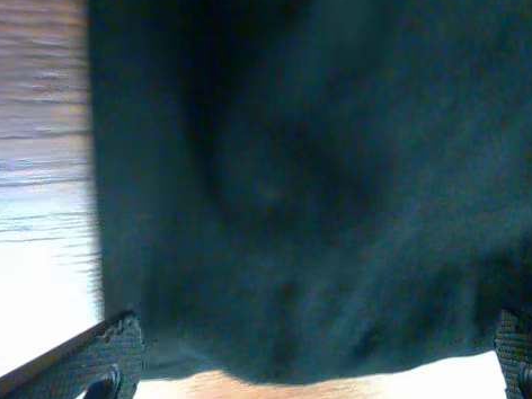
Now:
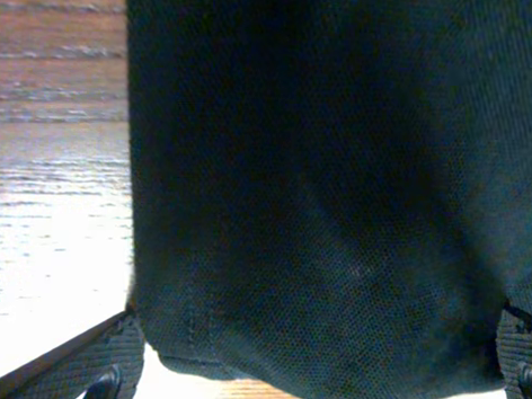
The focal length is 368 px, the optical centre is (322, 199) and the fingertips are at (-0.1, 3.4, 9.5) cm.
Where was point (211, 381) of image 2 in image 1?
[169, 383]
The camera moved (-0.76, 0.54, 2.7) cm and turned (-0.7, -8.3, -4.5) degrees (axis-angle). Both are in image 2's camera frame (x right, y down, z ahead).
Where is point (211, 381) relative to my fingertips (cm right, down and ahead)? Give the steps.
Same point in image 1: (169, 383)
Lens distortion: small
Corrected for the turn = (169, 383) rotated by (0.7, 8.3, 4.5) degrees = (216, 359)
Parallax in y = 359 - 381 = -22 px
Pixels from centre = 359 - 199 = 160 px
Depth = (focal length · move down - pixels from centre · move ahead) / parallax = (368 · 0.54 - 160 · 2.7) / (-22) = (198.72 - 432) / (-22) = -233.28 / (-22) = 10.6 cm
Right of the camera = (x - centre x) · depth / focal length = (211 - 322) · 10.6 / 368 = -3.2 cm
Down from the camera = (y - centre y) · depth / focal length = (381 - 199) · 10.6 / 368 = 5.2 cm
From the fingertips = (right, down, depth) - fingertips = (-3.2, 5.2, 10.6) - (-0.1, 3.4, 9.5) = (-3.1, 1.8, 1.1) cm
Would the fingertips close on that exact spot? no
